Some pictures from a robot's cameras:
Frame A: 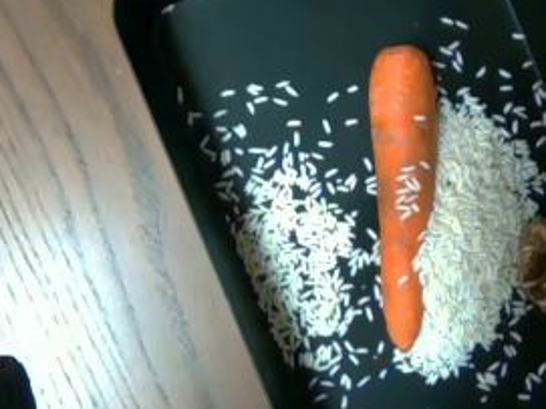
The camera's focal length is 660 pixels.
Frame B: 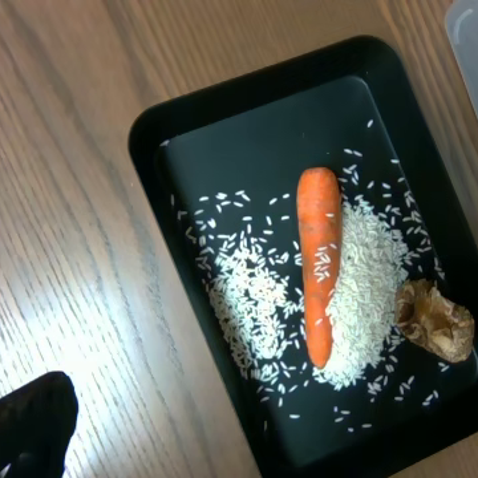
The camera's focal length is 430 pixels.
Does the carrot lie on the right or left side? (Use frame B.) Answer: right
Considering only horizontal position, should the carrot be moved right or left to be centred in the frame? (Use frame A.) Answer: left
